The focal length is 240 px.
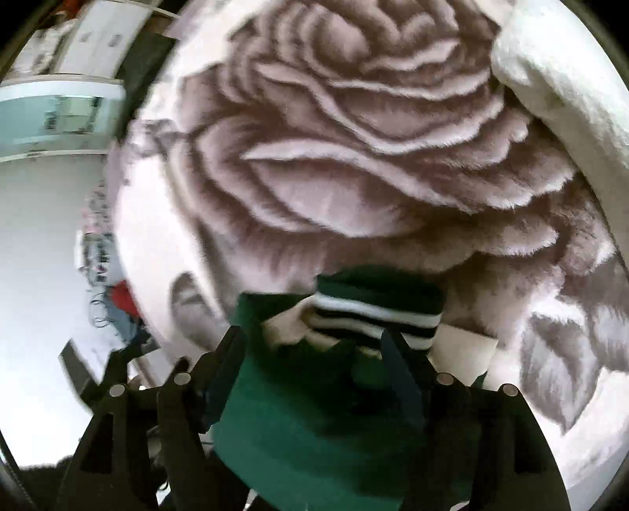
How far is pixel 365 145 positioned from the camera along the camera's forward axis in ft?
0.67

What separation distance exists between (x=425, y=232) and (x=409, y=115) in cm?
11.3

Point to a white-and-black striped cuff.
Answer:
(377,318)

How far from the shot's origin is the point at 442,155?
179mm

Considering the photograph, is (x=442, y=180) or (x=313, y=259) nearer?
(x=442, y=180)

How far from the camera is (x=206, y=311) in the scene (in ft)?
1.10

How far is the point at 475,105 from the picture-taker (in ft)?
0.50

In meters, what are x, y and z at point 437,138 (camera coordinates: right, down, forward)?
(0.111, -0.115, 0.171)

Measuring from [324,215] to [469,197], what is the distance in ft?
0.46

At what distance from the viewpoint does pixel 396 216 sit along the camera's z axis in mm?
203

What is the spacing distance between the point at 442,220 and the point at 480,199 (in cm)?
4.2

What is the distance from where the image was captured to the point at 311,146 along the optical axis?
0.22m

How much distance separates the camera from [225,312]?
0.32 metres

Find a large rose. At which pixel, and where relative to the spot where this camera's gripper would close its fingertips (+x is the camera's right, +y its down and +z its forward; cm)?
(354, 137), offset (4.0, -16.3, 8.0)

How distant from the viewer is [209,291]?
31.8cm

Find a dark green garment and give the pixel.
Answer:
(298, 424)

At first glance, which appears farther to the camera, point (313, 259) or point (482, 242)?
point (313, 259)

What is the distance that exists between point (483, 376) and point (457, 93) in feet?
0.91

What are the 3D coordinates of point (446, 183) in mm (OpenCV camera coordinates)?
(116, -72, 176)
